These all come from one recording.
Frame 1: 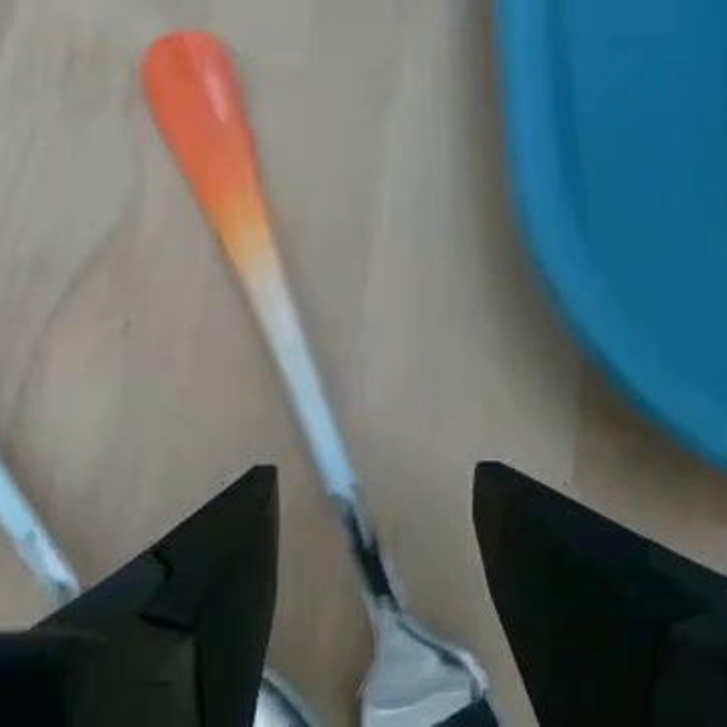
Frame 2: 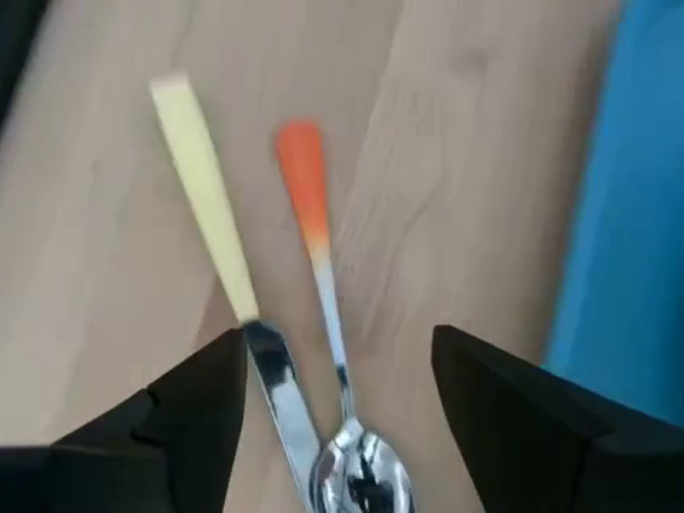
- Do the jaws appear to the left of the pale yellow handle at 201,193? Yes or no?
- no
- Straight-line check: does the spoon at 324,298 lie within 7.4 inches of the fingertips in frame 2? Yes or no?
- yes
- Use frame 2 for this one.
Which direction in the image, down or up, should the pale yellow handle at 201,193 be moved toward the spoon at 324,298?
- down
